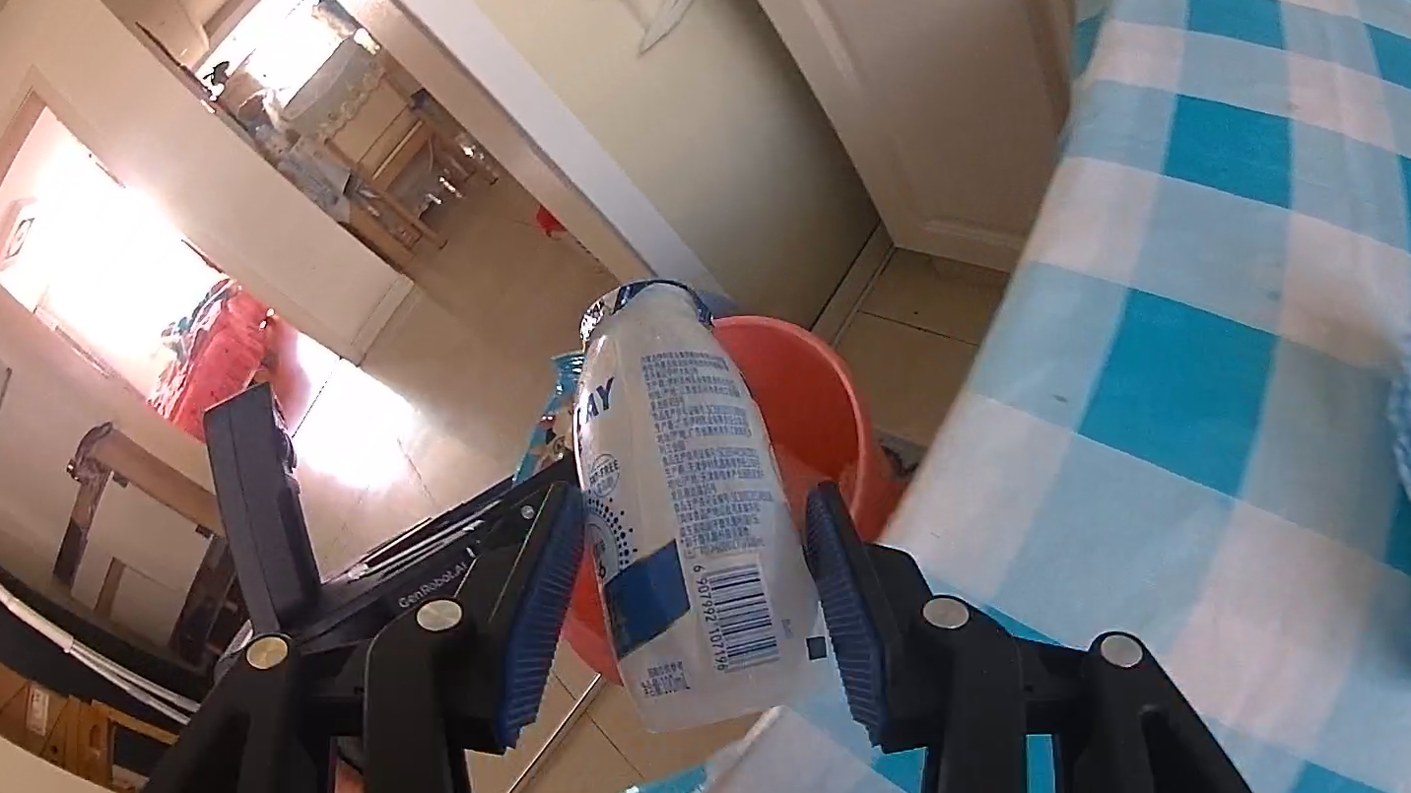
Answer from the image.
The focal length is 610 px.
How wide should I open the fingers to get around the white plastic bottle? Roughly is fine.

38 millimeters

